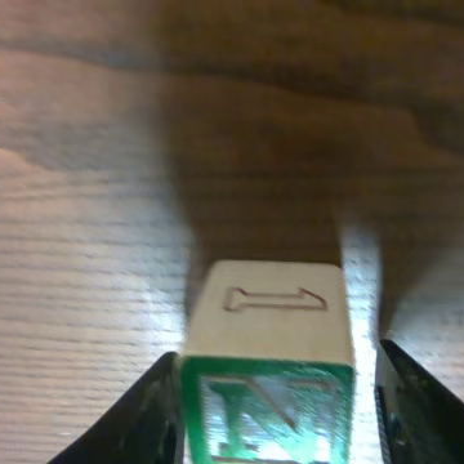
the 3d offset from hand to the K-sided block in hand frame
Use cm. -> right by 0.0 centimeters, up by 2.2 centimeters, back by 1.5 centimeters
